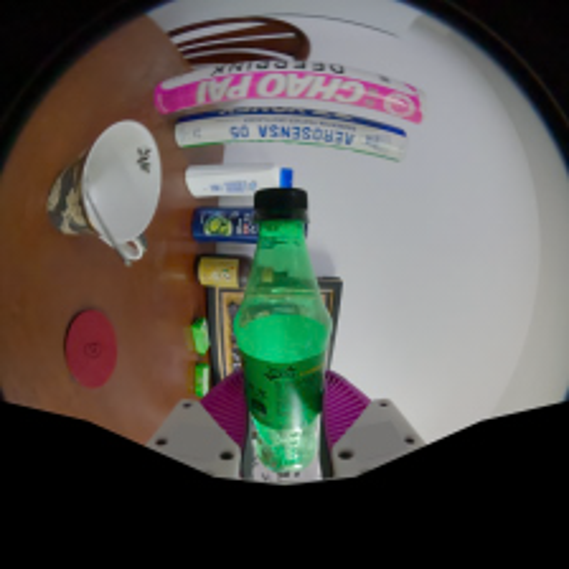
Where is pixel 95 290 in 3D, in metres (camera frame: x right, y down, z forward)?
(-0.209, 0.008, 0.176)

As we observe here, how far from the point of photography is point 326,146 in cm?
30.5

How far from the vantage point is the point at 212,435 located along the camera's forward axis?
76 mm

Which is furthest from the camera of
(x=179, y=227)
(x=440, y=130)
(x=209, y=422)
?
(x=440, y=130)

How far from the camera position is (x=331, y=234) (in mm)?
602

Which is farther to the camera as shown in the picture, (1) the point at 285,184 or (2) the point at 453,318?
(2) the point at 453,318

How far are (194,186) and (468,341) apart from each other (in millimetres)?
1121

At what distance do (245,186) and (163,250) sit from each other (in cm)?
18.7

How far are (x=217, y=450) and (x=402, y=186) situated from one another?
2.375ft

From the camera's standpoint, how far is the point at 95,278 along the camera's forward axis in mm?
175

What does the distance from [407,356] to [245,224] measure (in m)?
0.709

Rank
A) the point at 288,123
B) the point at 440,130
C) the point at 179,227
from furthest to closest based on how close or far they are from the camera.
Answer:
1. the point at 440,130
2. the point at 179,227
3. the point at 288,123

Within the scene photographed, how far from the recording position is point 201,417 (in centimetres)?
8.7

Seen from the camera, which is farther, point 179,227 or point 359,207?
point 359,207

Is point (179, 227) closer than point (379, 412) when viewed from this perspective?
No

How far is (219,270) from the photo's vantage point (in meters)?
0.457

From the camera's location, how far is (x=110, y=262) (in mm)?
201

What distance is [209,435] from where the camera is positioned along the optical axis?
0.247 feet

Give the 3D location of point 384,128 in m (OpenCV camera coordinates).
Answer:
(0.162, -0.251, 0.264)

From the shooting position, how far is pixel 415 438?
64 millimetres

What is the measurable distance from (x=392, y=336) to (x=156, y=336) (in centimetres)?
68.5

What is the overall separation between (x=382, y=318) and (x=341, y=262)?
23.2 centimetres

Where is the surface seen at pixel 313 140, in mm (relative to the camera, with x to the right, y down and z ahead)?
(45, -225, 296)
